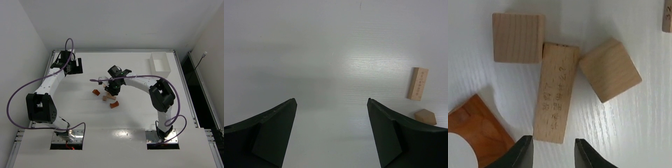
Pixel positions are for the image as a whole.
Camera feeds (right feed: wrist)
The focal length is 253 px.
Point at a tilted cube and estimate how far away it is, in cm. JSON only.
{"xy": [610, 70], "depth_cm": 16.0}
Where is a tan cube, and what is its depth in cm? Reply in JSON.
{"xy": [518, 37], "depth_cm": 15.6}
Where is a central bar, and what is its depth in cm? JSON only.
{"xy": [556, 93], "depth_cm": 18.4}
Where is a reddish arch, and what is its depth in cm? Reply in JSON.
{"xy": [476, 130], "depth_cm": 20.1}
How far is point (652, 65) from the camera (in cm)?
18.6
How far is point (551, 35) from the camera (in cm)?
18.3
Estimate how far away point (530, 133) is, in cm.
21.2
